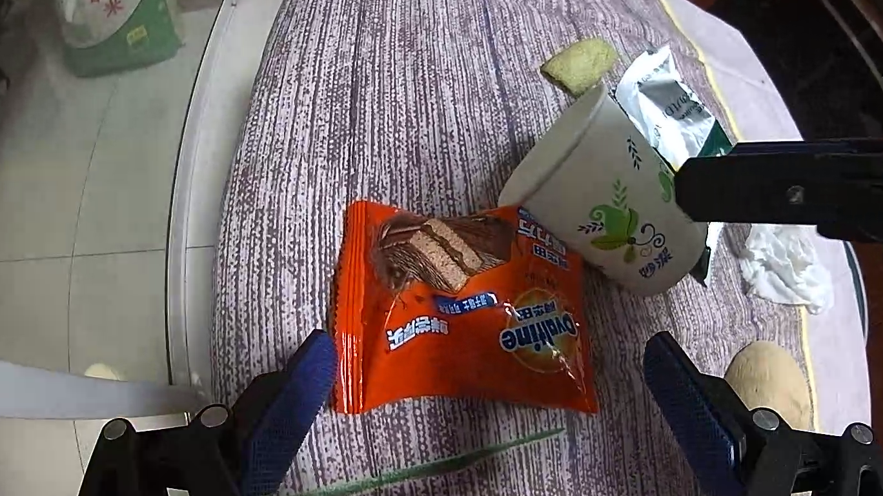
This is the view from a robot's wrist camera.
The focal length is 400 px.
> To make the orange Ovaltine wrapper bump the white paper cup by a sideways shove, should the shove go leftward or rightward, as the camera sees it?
Rightward
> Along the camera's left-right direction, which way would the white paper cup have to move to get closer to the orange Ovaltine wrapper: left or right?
Left
